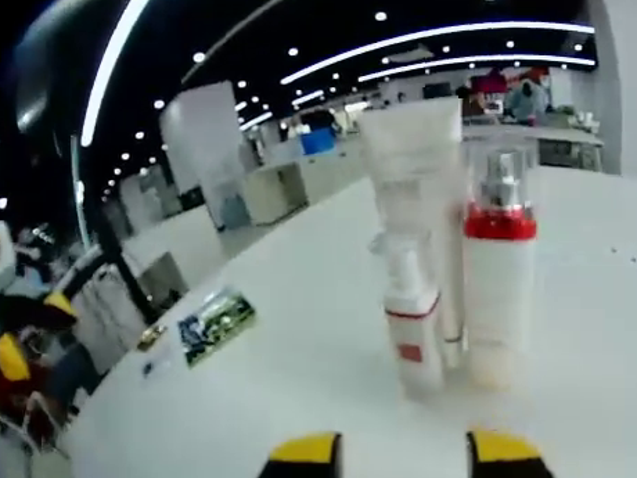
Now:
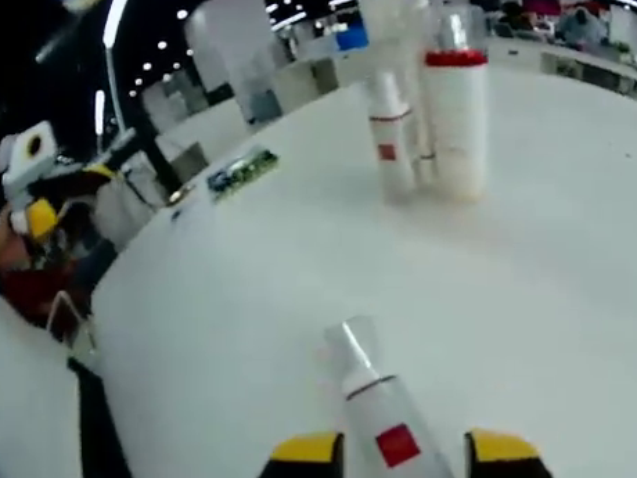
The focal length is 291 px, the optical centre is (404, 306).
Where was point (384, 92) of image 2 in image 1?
[405, 271]
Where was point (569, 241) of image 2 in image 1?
[617, 414]
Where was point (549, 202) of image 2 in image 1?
[586, 366]
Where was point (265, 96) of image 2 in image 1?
[234, 202]
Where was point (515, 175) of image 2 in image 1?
[543, 333]
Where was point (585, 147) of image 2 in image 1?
[594, 266]
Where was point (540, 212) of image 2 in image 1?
[582, 384]
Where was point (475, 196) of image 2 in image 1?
[512, 380]
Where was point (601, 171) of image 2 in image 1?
[619, 295]
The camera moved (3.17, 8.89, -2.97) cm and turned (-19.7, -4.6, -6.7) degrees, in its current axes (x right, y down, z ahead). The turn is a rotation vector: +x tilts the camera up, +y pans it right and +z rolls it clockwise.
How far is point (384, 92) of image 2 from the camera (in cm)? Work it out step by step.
Match in image 1: (405, 271)
Lens distortion: too large to triangulate
Depth: about 16.5 cm
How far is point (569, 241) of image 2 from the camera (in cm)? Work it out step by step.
Match in image 1: (617, 414)
Lens distortion: too large to triangulate
Depth: about 19.3 cm
